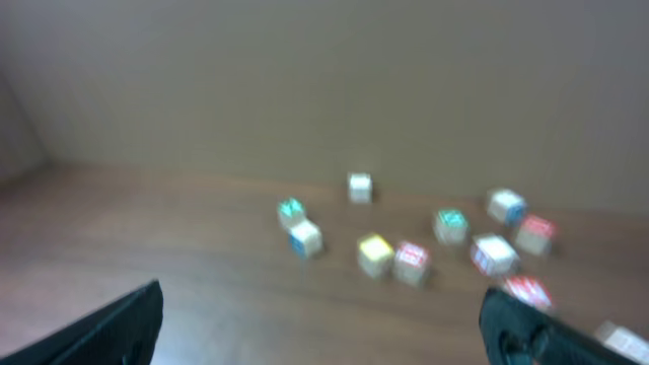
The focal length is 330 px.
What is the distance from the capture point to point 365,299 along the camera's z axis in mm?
371

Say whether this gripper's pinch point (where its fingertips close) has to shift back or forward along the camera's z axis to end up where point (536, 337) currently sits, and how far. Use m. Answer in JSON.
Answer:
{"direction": "back", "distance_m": 0.024}

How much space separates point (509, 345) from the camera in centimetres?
8.1

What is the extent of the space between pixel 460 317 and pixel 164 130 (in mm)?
576

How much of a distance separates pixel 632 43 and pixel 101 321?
1.705ft

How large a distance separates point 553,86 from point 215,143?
20.62 inches

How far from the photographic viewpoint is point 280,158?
1.905ft

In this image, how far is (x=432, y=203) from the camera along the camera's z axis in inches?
20.22

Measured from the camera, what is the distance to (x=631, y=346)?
27.6 cm

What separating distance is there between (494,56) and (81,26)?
2.107 feet

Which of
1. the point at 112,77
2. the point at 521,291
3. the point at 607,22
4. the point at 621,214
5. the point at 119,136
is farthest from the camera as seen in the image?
the point at 119,136

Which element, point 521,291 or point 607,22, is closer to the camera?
point 521,291

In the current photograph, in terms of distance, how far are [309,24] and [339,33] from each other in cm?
4.2

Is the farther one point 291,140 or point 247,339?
point 291,140

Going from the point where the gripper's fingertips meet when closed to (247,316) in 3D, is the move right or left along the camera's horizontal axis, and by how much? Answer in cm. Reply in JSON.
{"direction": "left", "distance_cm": 8.1}

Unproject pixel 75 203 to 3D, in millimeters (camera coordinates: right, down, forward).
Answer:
(-446, 39, 591)

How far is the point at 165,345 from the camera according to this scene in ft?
1.118

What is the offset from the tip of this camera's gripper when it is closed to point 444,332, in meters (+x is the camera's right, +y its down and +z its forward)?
(0.125, 0.117, 0.236)

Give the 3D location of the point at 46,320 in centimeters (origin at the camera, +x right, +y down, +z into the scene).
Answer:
(-31.9, 16.1, 37.8)

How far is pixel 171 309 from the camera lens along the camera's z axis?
0.378 meters

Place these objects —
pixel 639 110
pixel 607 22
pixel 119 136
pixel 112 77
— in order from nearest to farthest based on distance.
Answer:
pixel 607 22 < pixel 639 110 < pixel 112 77 < pixel 119 136

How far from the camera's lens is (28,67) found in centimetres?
63.0

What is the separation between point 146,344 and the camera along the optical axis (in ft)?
0.285

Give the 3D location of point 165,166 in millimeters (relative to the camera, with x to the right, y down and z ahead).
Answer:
(-319, -31, 671)

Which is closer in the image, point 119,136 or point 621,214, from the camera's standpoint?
point 621,214

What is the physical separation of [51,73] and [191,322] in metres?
0.584

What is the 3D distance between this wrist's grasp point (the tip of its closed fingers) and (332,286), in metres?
0.311
